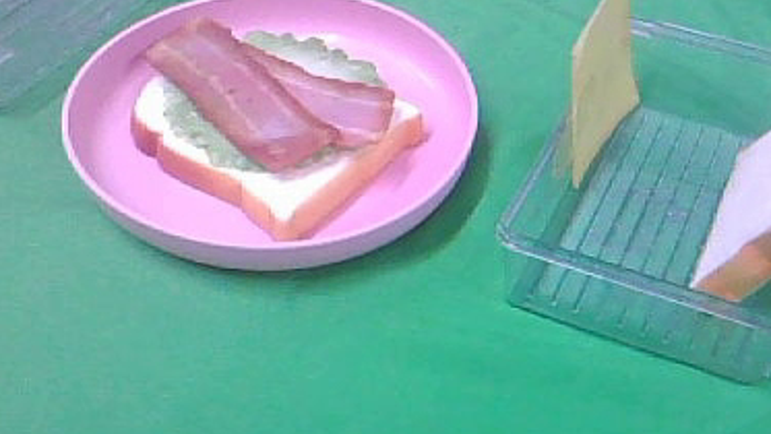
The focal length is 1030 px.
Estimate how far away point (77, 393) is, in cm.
43.3
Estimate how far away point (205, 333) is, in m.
0.457
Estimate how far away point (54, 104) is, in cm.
55.8
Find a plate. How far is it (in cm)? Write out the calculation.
Position in the image: (178, 218)
Opposite edges: (63, 129), (476, 129)
Size in pixels = 476 − 63 = 413 px
Real size ≈ 20.1 cm
Depth = focal length × real size / size in pixels = 1030 × 20.1 / 413 = 50.1 cm
